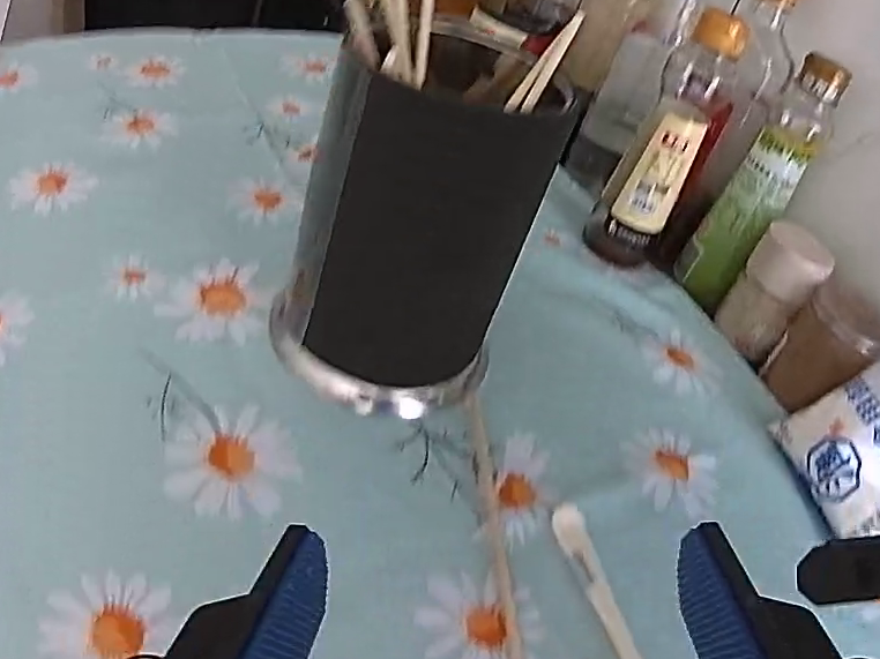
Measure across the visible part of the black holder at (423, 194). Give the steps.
Actual size ~ 19.3 cm
Opposite edges: (340, 398), (478, 34)
Apparent size = sqrt((478 - 340)**2 + (398 - 34)**2) = 389 px
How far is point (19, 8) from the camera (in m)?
0.557
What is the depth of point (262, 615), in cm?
9.0
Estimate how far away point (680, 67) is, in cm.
44.3
